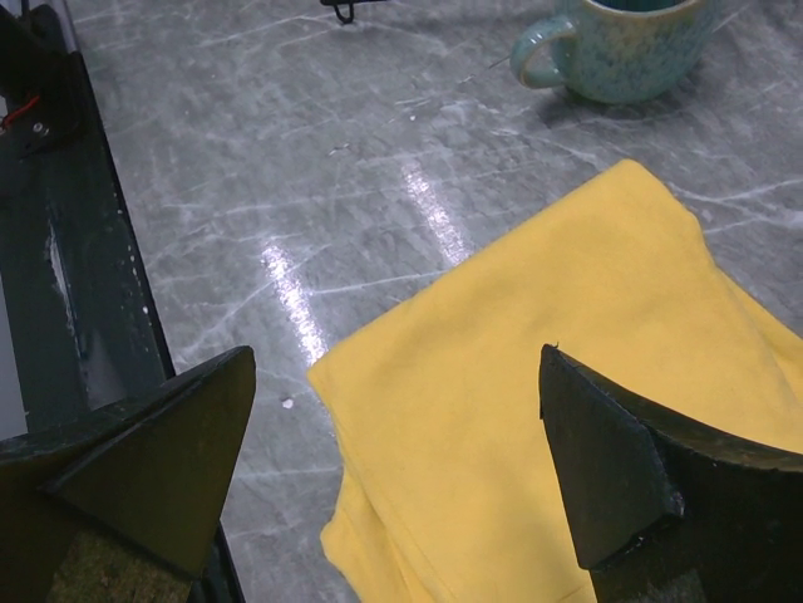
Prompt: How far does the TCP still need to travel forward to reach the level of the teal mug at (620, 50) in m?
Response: 0.241 m

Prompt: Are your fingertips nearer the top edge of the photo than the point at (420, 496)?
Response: yes

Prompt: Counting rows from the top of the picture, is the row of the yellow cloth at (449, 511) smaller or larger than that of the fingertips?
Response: larger

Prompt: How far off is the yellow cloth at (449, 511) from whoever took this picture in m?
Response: 0.277 m

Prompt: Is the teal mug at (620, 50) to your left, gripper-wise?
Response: no

